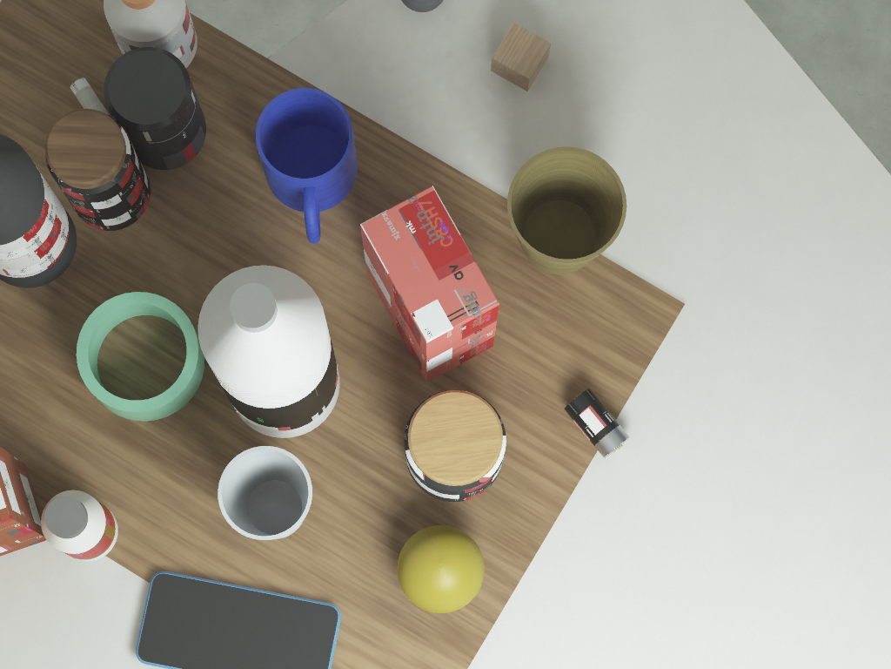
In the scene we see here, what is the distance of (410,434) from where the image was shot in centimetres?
165.9

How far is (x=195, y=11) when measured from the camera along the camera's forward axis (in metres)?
2.67

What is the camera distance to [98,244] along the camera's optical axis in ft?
5.86

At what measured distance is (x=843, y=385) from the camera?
1770mm

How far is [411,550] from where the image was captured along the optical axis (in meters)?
1.69

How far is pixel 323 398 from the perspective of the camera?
167.6 centimetres

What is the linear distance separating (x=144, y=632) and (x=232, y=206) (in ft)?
1.13

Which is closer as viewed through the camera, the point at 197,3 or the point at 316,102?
the point at 316,102

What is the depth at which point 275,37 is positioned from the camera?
2.67 meters

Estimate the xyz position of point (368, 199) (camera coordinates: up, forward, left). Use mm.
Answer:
(108, 1793, 62)

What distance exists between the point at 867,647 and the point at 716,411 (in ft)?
0.71

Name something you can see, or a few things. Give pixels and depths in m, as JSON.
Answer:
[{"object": "battery", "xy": [597, 422], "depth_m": 1.735}]

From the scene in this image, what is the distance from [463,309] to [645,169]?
0.28 m

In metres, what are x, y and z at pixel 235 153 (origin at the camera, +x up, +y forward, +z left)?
(0.145, 1.800, 0.169)

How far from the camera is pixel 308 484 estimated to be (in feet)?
5.41

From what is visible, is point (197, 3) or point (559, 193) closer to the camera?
point (559, 193)

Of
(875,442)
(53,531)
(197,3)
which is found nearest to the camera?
(53,531)

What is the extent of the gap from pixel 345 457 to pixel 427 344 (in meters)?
0.19
